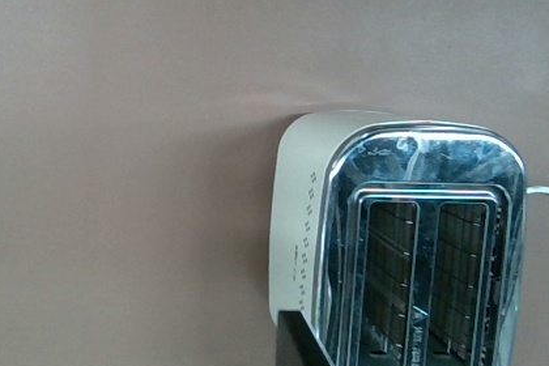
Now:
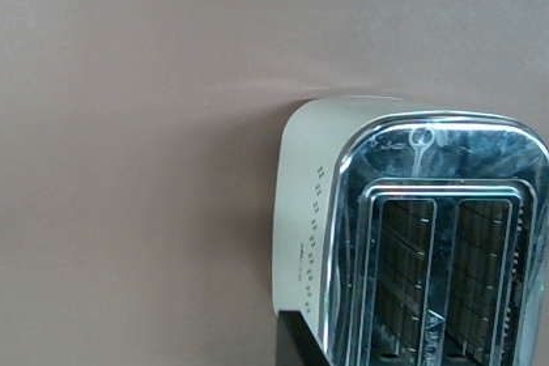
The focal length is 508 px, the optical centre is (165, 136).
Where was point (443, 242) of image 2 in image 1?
[426, 242]
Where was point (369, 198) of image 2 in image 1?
[357, 200]
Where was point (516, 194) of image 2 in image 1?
[493, 198]
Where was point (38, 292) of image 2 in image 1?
[45, 294]
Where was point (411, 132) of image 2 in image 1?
[395, 140]
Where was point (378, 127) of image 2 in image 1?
[365, 135]
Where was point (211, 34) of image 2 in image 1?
[212, 51]
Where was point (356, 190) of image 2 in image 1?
[345, 192]
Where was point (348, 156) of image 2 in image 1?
[338, 161]
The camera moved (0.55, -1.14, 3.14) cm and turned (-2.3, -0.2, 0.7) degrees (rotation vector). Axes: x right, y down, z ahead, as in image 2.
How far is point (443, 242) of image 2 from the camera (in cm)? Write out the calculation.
Same point in image 1: (426, 242)
Lens distortion: small
Corrected for the turn = (426, 242) rotated by (2.3, 0.2, -0.7) degrees = (427, 218)
Disparity in y = 218 - 242 = -24 px
Pixels from centre = 218 - 136 = 82 px
Depth = (focal length * move down - pixels from centre * move ahead) / disparity = (508 * (-1.14) - 82 * 3.14) / (-24) = (-579.12 - 257.48) / (-24) = -836.6 / (-24) = 34.9 cm
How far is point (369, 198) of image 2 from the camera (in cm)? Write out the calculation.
Same point in image 1: (357, 200)
Lens distortion: small
Corrected for the turn = (357, 200) rotated by (2.3, 0.2, -0.7) degrees = (359, 177)
Disparity in y = 177 - 198 = -21 px
Pixels from centre = 177 - 136 = 41 px
Depth = (focal length * move down - pixels from centre * move ahead) / disparity = (508 * (-1.14) - 41 * 3.14) / (-21) = (-579.12 - 128.74) / (-21) = -707.86 / (-21) = 33.7 cm
